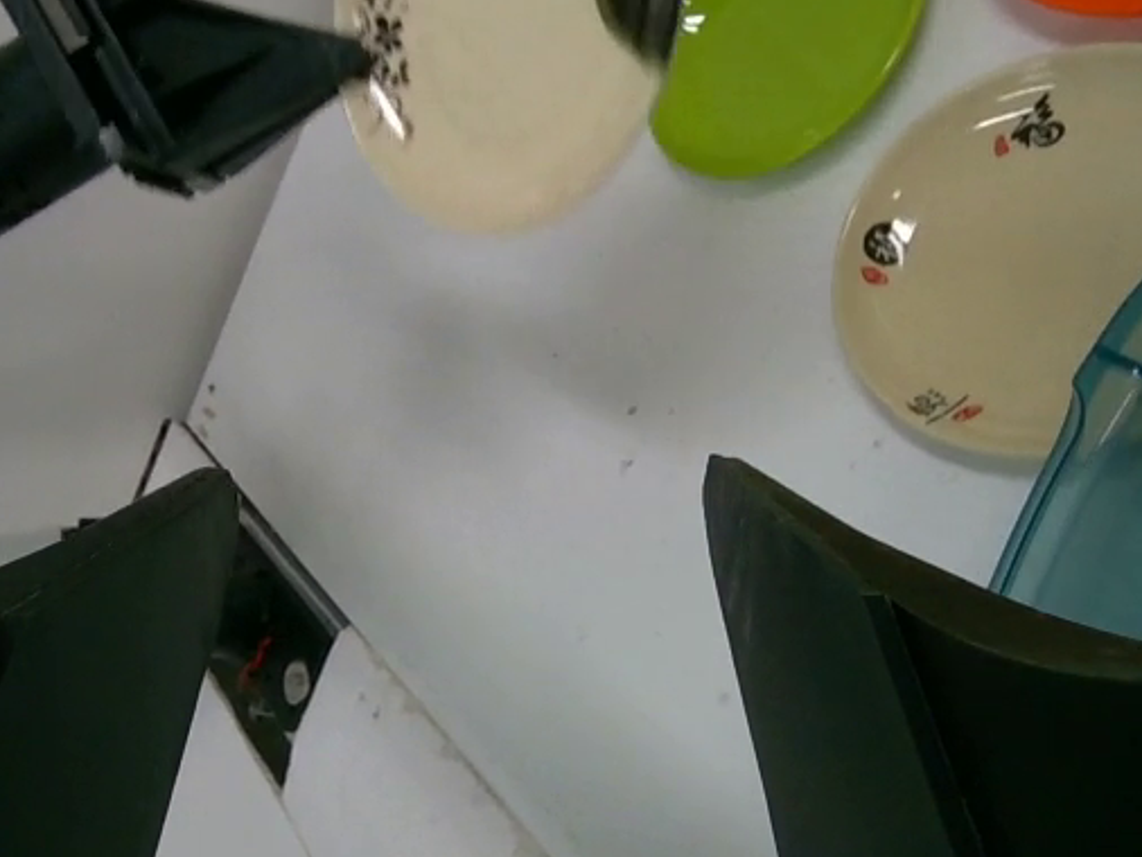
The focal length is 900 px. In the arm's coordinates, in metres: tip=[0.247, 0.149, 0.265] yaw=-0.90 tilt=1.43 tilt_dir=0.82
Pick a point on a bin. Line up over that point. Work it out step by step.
Bin: pixel (1140, 499)
Where the gripper would land: (1008, 655)
Offset right in the picture ≈ 0.052 m
Offset up in the picture ≈ 0.040 m
Picture right, in the arm's axes = (cos(yaw), sin(yaw)) = (cos(-0.90), sin(-0.90)) = (0.622, -0.783)
Picture up, in the arm's axes = (-sin(yaw), cos(yaw)) = (0.783, 0.622)
Move = offset right × picture right + offset up × picture up = 0.052 × (0.622, -0.783) + 0.040 × (0.783, 0.622) = (0.064, -0.016) m
New position = tip + move = (0.247, 0.149) + (0.064, -0.016) = (0.311, 0.133) m
Distance to move = √(0.064² + (-0.016)²) = 0.066 m
Lined up already (within 0.02 m)? 0.066 ≥ 0.02, so no
